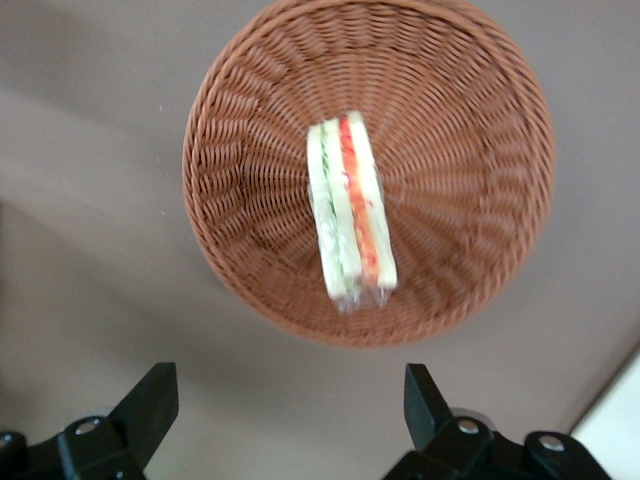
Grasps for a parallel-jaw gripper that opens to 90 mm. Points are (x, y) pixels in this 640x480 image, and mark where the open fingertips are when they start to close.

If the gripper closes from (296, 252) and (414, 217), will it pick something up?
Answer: Yes

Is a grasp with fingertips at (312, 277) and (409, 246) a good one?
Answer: Yes

